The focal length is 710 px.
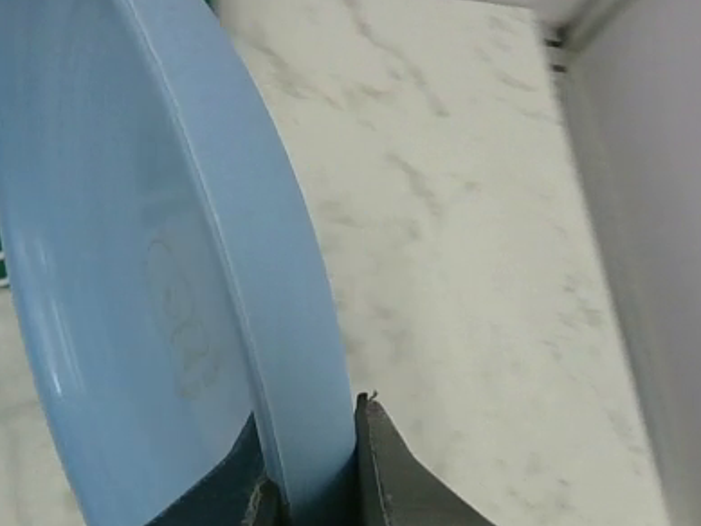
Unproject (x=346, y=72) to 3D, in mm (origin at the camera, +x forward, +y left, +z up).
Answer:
(606, 3, 159)

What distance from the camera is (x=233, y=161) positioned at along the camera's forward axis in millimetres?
98

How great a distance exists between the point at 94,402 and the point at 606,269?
0.529 m

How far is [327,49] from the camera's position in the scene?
608mm

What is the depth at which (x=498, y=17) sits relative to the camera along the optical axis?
0.695m

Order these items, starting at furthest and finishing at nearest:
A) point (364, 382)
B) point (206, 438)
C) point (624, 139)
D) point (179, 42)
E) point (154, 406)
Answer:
point (624, 139)
point (364, 382)
point (154, 406)
point (206, 438)
point (179, 42)

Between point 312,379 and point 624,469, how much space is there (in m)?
0.522

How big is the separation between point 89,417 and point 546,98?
0.558 meters

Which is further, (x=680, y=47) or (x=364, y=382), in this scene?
(x=680, y=47)

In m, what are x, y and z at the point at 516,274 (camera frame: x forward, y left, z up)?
(0.585, -0.136, -0.010)

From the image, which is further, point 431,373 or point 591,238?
point 591,238

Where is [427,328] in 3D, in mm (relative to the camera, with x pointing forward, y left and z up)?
(537, -59, -51)

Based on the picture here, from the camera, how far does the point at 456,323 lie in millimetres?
547

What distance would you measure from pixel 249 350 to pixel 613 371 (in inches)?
21.50

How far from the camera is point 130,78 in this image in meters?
0.161

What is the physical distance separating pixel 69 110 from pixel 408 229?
0.394m

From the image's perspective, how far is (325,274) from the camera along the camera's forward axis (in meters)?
0.106

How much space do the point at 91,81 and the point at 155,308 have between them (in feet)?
0.198

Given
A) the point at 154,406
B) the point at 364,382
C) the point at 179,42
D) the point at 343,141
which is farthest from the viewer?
the point at 343,141

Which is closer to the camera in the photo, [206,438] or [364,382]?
[206,438]

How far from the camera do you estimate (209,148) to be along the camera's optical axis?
3.77 inches

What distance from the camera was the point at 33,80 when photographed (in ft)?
0.642

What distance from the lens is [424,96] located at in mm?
625
